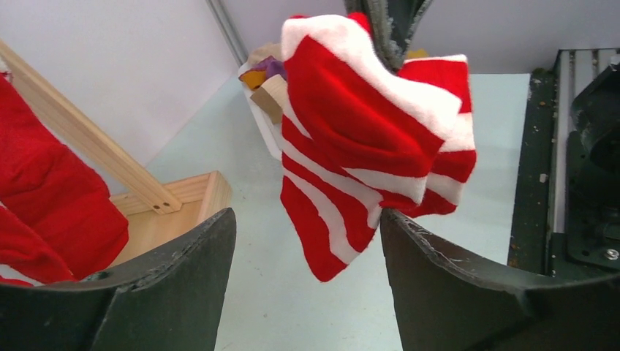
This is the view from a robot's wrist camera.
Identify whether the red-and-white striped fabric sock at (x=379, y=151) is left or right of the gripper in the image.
right

